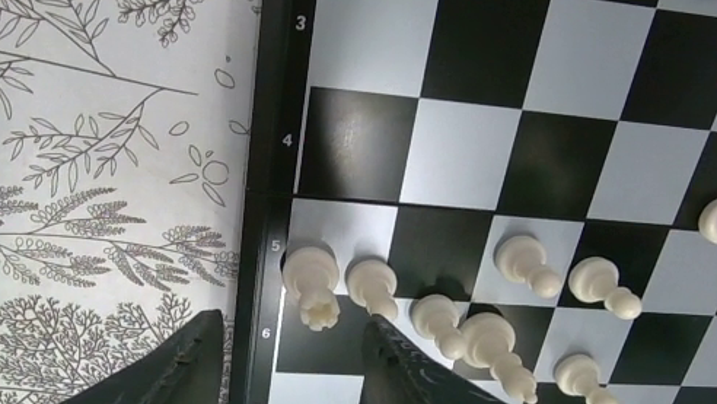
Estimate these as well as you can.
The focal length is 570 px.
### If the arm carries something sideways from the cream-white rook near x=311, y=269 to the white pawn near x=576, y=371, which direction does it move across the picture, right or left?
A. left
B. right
B. right

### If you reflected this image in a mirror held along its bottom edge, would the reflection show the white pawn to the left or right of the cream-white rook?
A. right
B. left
A. right

